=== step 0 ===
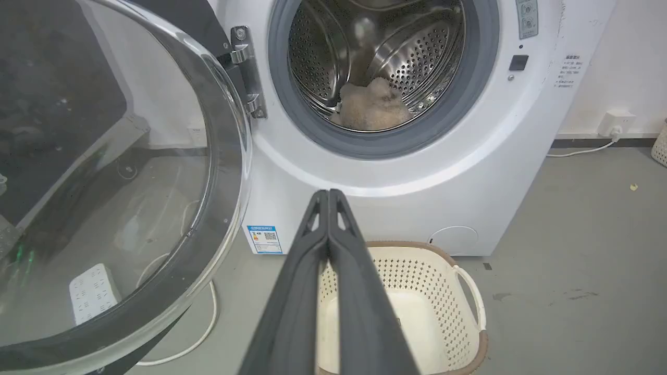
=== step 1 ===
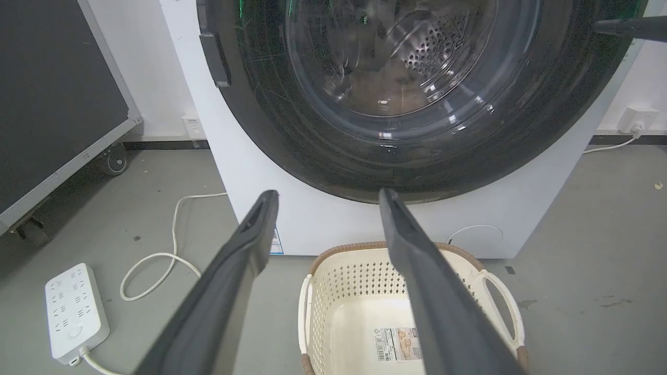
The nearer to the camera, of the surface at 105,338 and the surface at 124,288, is the surface at 105,338.
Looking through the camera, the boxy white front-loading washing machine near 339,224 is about 52.3 cm away.
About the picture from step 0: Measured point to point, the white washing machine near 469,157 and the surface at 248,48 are 41.8 cm apart.
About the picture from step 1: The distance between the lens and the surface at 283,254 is 60.2 cm.
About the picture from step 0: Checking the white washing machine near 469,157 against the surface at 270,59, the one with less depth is the surface at 270,59.
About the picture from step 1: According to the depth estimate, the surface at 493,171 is 36.5 cm from the camera.
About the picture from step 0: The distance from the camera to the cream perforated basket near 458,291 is 46.1 cm.
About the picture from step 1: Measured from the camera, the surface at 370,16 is 33.0 cm away.
